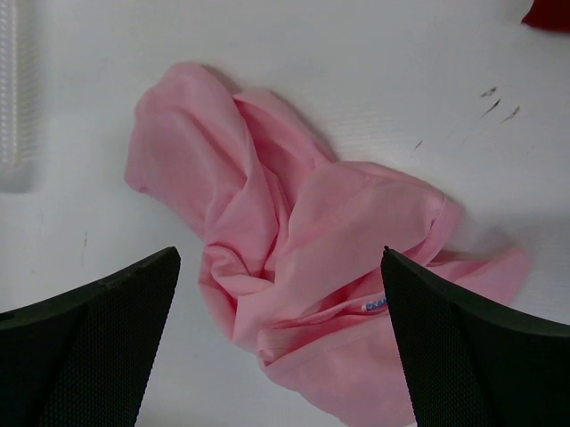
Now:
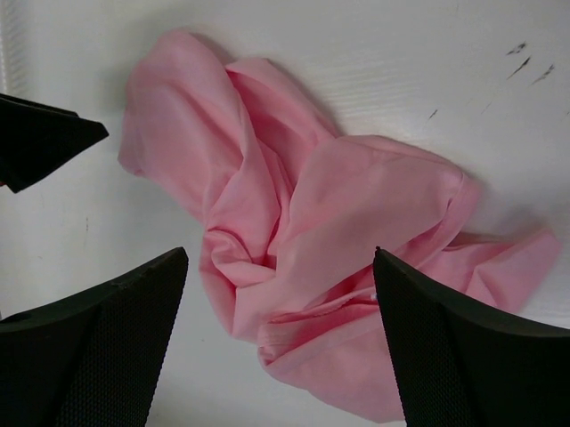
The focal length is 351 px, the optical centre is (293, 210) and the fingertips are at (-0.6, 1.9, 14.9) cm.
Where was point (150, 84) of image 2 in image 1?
[158, 109]
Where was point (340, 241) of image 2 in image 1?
[335, 255]
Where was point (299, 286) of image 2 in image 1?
[297, 294]
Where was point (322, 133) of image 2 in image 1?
[320, 159]
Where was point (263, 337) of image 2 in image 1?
[262, 341]
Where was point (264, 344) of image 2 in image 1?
[264, 347]
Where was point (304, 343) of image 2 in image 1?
[300, 347]
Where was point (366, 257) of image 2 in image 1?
[358, 270]
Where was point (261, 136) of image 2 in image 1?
[263, 159]
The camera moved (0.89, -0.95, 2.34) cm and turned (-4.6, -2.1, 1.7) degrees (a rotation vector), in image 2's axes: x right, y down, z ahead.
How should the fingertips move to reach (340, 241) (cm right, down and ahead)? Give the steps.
Same point in image 1: (335, 255)
Lens distortion: small
Corrected for the turn = (335, 255) rotated by (4.6, 2.1, -1.7) degrees = (349, 225)
Parallax in y = 225 - 241 = -16 px
Pixels from centre = 225 - 210 = 15 px
Depth = (focal length × move down - pixels from centre × move ahead) / parallax = (351 × (-0.95) - 15 × 2.34) / (-16) = (-333.45 - 35.1) / (-16) = -368.55 / (-16) = 23.0 cm
Right of the camera = (x - centre x) × depth / focal length = (340 - 293) × 23.0 / 351 = 3.1 cm
Down from the camera = (y - centre y) × depth / focal length = (241 - 210) × 23.0 / 351 = 2.0 cm
Offset = (right, down, depth) - fingertips = (3.1, 2.0, 23.0) - (-0.6, 1.9, 14.9) = (3.7, 0.1, 8.1) cm
Between the fingers? no
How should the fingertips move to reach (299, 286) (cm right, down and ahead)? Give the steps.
Same point in image 1: (297, 294)
Lens distortion: small
Corrected for the turn = (297, 294) rotated by (4.6, 2.1, -1.7) degrees = (312, 264)
Parallax in y = 264 - 286 = -22 px
Pixels from centre = 264 - 210 = 54 px
Depth = (focal length × move down - pixels from centre × move ahead) / parallax = (351 × (-0.95) - 54 × 2.34) / (-22) = (-333.45 - 126.36) / (-22) = -459.81 / (-22) = 20.9 cm
Right of the camera = (x - centre x) × depth / focal length = (299 - 293) × 20.9 / 351 = 0.4 cm
Down from the camera = (y - centre y) × depth / focal length = (286 - 210) × 20.9 / 351 = 4.5 cm
Offset = (right, down, depth) - fingertips = (0.4, 4.5, 20.9) - (-0.6, 1.9, 14.9) = (1.0, 2.6, 6.0) cm
Between the fingers? no
